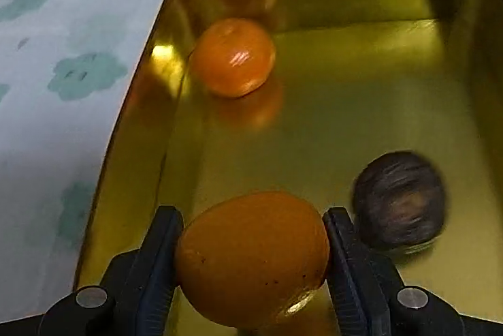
<question>Not the length, the width: how wide is the tangerine at <235, 55>? Measure in meters. Number only.</question>
<answer>0.044</answer>
<question>Which is nearest the camera out of the dark round fruit at <398, 208> and the tangerine at <235, 55>?</question>
<answer>dark round fruit</answer>
